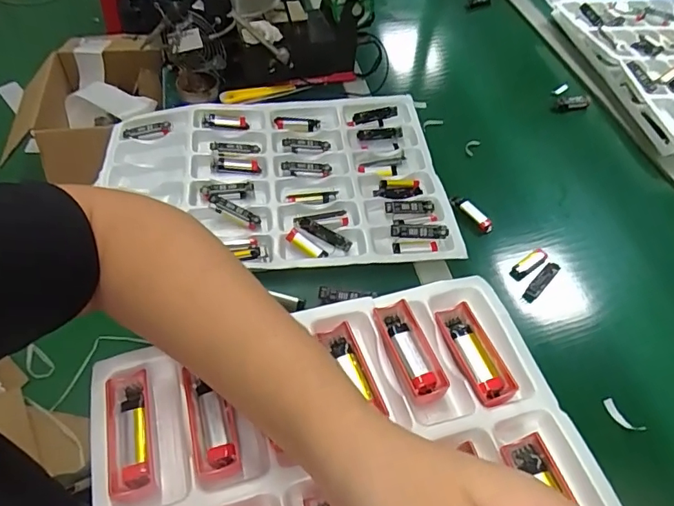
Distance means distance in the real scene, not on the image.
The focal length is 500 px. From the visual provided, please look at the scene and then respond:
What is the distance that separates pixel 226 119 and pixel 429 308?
489mm

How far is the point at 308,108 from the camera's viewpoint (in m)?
0.774

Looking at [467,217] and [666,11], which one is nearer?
[467,217]

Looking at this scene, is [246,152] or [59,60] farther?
[59,60]

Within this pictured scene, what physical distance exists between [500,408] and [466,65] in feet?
3.475

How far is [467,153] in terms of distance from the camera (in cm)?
77.7

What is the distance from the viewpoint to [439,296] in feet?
1.357

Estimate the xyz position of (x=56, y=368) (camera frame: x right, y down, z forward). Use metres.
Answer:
(-0.753, 0.309, 1.329)

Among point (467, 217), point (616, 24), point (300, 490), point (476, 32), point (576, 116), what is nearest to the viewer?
point (300, 490)

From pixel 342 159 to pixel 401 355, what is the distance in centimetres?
40.4

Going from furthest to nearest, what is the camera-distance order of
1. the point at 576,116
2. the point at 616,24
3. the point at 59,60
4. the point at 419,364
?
1. the point at 59,60
2. the point at 616,24
3. the point at 576,116
4. the point at 419,364

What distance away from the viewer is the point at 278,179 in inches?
26.75

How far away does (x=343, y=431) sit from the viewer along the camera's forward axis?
0.742ft

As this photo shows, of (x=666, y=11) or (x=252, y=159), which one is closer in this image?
(x=252, y=159)

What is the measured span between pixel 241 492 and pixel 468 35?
1183 millimetres

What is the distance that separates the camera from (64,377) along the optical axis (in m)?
1.342

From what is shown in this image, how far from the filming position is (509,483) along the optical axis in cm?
20.0

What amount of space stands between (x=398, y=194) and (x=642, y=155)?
44.1 cm

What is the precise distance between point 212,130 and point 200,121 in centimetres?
2.2

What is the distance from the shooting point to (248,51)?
0.796 meters

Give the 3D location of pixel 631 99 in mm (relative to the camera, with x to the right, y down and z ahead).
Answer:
(516, -268, 866)

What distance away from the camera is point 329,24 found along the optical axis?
2.665 ft

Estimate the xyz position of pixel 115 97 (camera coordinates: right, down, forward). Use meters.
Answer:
(-0.692, -0.486, 1.549)
